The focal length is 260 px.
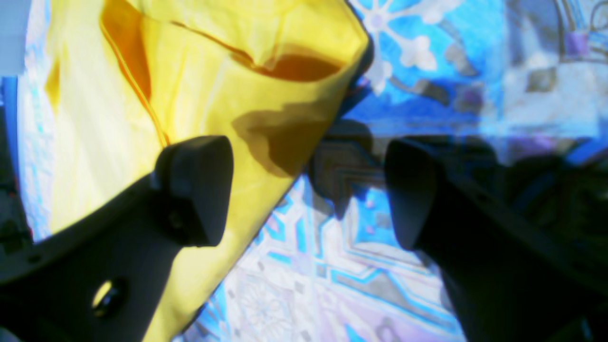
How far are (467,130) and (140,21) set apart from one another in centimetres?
25.5

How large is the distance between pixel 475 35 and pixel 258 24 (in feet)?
0.348

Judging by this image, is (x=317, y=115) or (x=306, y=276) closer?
(x=317, y=115)

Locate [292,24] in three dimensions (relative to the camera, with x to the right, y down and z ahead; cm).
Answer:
(-0.6, -7.4, 13.0)

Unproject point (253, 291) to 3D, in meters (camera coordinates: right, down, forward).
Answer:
(-0.037, 0.086, 0.186)

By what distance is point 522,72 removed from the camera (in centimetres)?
8.4

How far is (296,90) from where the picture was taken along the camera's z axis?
0.111 meters

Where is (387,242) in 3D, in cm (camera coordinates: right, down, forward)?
(3.8, 3.3, 12.0)

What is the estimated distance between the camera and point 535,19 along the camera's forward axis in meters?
0.080

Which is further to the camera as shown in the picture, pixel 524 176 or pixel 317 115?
pixel 317 115

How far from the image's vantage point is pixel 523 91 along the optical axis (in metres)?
0.084

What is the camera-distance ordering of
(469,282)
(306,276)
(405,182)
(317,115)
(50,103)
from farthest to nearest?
(50,103), (306,276), (317,115), (405,182), (469,282)

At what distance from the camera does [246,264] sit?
18.7cm

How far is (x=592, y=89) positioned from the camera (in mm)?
75

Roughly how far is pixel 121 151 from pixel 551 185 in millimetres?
333

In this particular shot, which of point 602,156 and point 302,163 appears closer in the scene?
point 602,156

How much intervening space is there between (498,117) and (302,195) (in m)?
0.094

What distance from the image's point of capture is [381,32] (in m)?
0.108

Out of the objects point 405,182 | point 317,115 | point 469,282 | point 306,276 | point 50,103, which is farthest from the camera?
point 50,103

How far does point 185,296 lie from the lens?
8.97 inches

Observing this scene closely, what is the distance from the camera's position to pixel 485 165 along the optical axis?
93mm

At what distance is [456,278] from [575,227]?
4.9 cm

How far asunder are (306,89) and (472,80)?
0.062m
